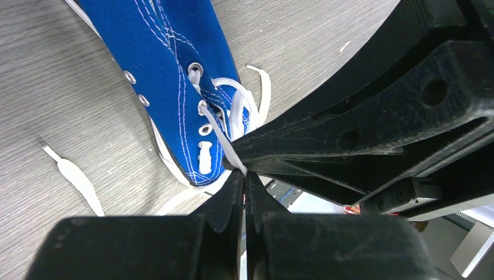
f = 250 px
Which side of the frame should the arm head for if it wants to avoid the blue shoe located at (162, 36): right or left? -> right
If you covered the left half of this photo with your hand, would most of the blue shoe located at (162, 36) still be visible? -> no
